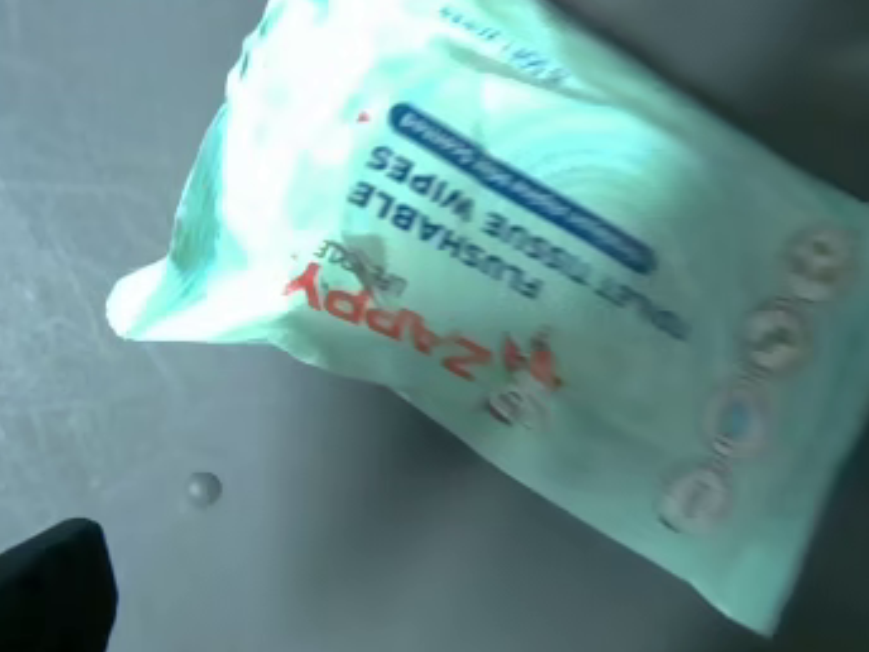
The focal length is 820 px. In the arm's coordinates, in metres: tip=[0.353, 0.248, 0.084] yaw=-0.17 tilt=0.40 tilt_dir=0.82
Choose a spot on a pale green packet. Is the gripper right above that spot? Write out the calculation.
Pale green packet: at (481, 221)
Spot straight below the gripper: (418, 424)
Offset right in the image ~ 0.006 m
Offset up in the image ~ 0.038 m
Image right, in the arm's axes = (cos(yaw), sin(yaw)) = (cos(-0.17), sin(-0.17)) = (0.986, -0.169)
Image up, in the arm's axes = (-sin(yaw), cos(yaw)) = (0.169, 0.986)
Move = offset right * image right + offset up * image up = 0.006 * (0.986, -0.169) + 0.038 * (0.169, 0.986) = (0.012, 0.036) m
New position = tip + move = (0.353, 0.248) + (0.012, 0.036) = (0.365, 0.284) m
Distance to move = sqrt(0.012**2 + 0.036**2) = 0.038 m
Lined up (within 0.02 m)? 0.038 >= 0.02, so no
